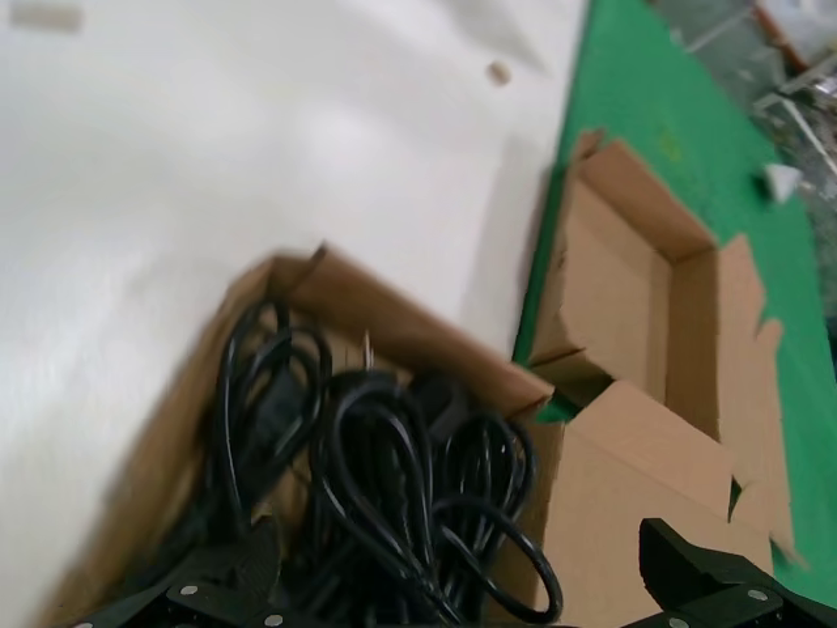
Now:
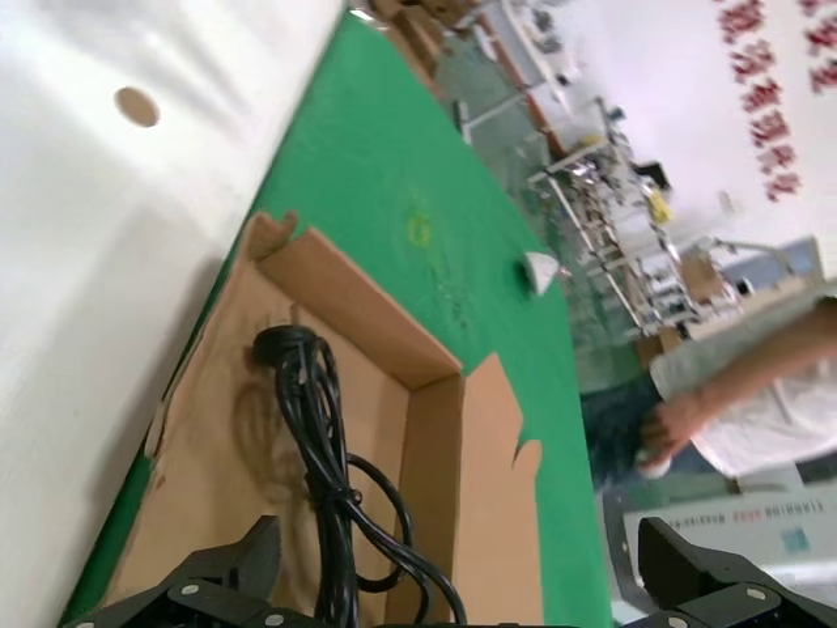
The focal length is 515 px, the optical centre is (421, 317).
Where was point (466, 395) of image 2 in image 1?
[721, 263]
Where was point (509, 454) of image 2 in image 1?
[752, 327]
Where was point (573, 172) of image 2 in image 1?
[816, 88]
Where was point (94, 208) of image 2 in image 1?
[492, 137]
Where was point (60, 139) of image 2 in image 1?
[472, 99]
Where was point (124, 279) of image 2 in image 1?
[511, 177]
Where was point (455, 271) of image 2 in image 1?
[699, 181]
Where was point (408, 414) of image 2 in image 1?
[671, 280]
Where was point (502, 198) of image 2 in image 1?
[739, 117]
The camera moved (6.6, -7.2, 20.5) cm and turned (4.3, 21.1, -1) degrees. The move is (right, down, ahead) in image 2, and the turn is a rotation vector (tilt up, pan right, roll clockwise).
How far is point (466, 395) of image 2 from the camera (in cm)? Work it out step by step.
Match in image 1: (721, 263)
Lens distortion: small
Corrected for the turn = (721, 263) rotated by (-4.3, -21.1, 1) degrees = (503, 310)
Disparity in y = 310 - 395 = -85 px
Pixels from centre = 310 - 317 = -7 px
Depth = (focal length * move down - pixels from centre * move ahead) / disparity = (515 * (-7.2) - (-7) * 20.5) / (-85) = (-3708 - (-143.5)) / (-85) = -3564.5 / (-85) = 41.9 cm
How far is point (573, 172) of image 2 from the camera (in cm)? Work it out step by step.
Match in image 1: (816, 88)
Lens distortion: small
Corrected for the turn = (816, 88) rotated by (-4.3, -21.1, 1) degrees = (569, 172)
Disparity in x = 569 - 573 = -4 px, too small to triangulate
Estimated depth ~ 485.9 cm
